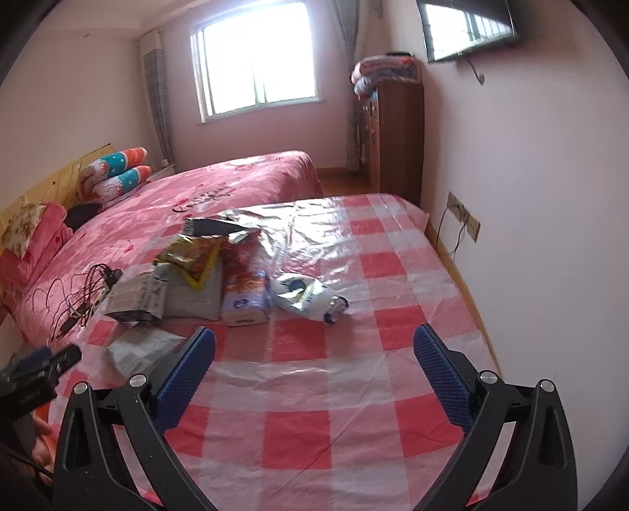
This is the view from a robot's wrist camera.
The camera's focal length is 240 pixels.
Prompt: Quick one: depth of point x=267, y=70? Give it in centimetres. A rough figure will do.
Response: 203

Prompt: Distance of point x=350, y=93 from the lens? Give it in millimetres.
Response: 2066

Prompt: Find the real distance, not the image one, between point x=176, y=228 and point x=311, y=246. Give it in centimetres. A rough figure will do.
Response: 38

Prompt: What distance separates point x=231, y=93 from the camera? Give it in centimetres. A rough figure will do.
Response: 221

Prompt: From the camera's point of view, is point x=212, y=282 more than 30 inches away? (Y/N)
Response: N

